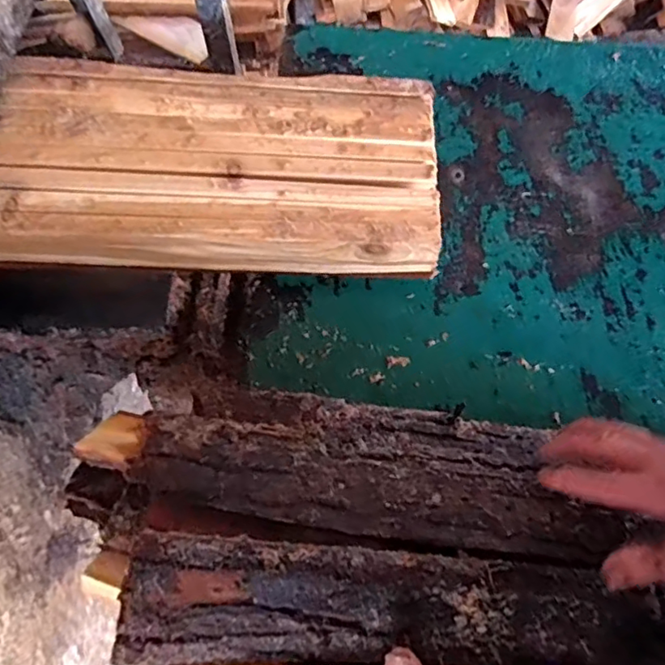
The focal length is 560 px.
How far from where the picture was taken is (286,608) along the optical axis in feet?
1.19

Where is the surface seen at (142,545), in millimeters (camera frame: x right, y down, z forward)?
(-115, 129, 374)

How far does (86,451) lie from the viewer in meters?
0.43

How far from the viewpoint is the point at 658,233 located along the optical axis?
23.29 inches

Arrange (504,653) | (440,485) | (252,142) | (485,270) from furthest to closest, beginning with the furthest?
(485,270), (252,142), (440,485), (504,653)

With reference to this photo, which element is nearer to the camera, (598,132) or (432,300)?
(432,300)

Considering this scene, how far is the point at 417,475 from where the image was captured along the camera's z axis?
16.40 inches

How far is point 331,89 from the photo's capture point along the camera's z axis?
0.54 m

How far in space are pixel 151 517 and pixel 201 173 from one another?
281 mm

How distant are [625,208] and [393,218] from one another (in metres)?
0.31

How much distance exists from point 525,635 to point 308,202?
0.36 m

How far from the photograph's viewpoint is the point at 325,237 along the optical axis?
477 millimetres

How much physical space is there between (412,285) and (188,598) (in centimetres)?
33.5

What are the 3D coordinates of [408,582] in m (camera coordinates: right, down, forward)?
(0.050, 0.158, 0.374)

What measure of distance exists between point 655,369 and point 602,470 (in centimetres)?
21.6

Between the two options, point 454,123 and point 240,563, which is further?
point 454,123

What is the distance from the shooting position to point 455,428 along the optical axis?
488 mm

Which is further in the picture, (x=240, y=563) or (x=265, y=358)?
(x=265, y=358)

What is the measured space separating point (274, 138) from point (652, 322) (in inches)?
16.59

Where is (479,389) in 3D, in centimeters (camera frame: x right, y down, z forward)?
(14.1, 5.2, 52.9)

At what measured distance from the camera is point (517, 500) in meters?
0.41

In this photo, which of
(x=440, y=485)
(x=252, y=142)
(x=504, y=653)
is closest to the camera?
(x=504, y=653)

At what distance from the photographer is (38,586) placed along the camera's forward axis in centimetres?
64.2
